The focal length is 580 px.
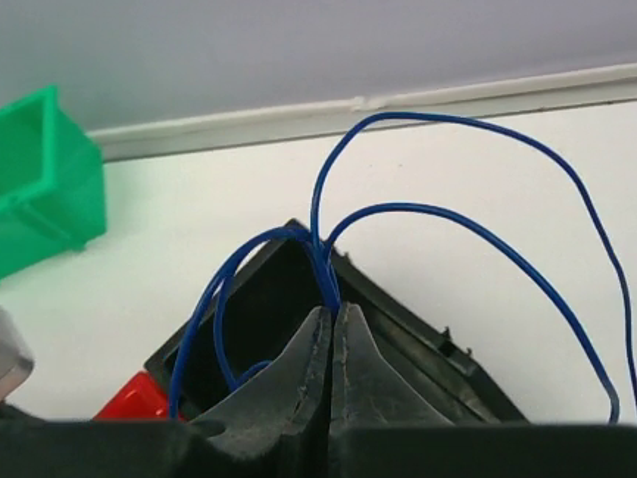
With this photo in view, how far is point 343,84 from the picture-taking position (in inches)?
19.40

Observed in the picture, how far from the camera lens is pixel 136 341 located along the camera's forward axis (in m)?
0.44

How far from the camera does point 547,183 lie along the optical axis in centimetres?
39.3

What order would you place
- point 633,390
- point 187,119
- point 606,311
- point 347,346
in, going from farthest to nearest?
1. point 187,119
2. point 606,311
3. point 633,390
4. point 347,346

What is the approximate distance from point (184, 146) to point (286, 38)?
149 millimetres

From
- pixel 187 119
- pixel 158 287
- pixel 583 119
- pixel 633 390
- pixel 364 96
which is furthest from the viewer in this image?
pixel 187 119

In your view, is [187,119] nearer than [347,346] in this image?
No

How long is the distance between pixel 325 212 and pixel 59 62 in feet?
0.90

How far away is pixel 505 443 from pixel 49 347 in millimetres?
491

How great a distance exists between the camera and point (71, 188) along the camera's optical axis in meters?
0.47

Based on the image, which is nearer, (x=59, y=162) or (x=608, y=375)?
(x=608, y=375)

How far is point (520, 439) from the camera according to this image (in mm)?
33

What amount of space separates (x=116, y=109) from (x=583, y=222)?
42.7cm

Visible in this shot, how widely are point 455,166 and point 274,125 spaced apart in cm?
17.8

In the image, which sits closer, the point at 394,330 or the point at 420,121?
the point at 394,330

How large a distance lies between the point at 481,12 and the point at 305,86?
16.0 cm

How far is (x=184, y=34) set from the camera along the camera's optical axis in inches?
18.49

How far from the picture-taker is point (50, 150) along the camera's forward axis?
18.20 inches

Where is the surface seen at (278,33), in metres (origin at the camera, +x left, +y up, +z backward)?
(0.030, 0.160, -0.455)

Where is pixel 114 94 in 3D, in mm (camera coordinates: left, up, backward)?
(187, 132, -545)

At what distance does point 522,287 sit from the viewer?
1.185ft

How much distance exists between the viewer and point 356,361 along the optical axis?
10.3 centimetres

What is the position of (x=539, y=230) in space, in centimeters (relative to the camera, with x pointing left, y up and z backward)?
(-14.7, 0.6, -37.7)
